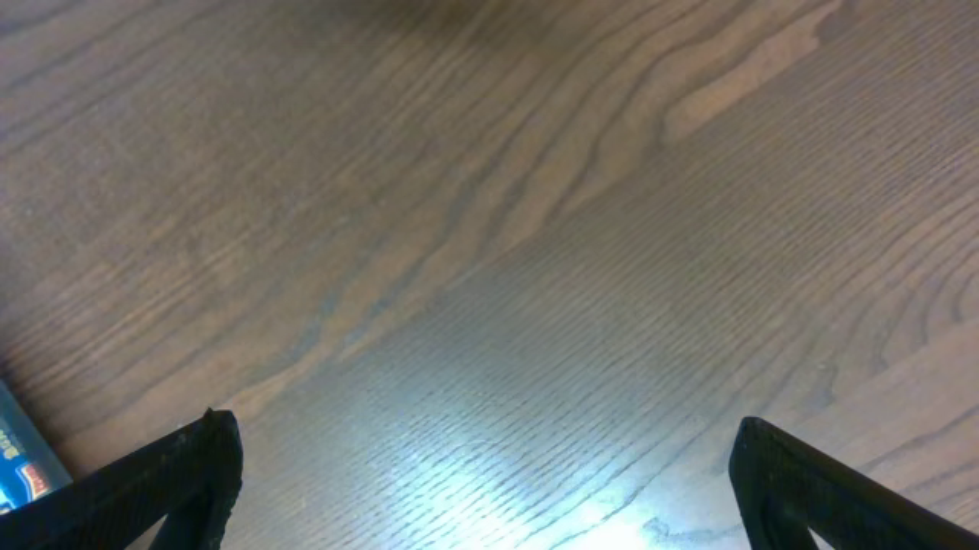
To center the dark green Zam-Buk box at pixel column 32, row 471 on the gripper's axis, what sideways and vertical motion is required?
left 0.244 metres, down 0.136 metres
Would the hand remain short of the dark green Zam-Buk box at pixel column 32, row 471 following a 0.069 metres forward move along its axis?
yes
